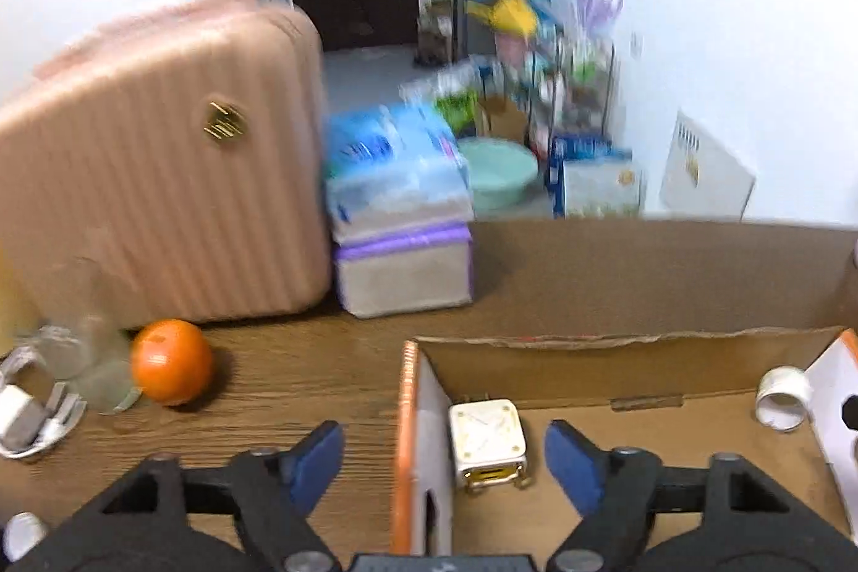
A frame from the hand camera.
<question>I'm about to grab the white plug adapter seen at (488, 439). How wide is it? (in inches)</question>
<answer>1.6 in</answer>
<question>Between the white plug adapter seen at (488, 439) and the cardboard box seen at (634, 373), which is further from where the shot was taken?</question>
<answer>the cardboard box</answer>
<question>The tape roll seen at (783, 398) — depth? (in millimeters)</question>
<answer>272 mm</answer>
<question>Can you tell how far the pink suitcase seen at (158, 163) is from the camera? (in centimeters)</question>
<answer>24.4 cm</answer>
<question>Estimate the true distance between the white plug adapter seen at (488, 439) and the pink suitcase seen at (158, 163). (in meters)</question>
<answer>0.269 m</answer>
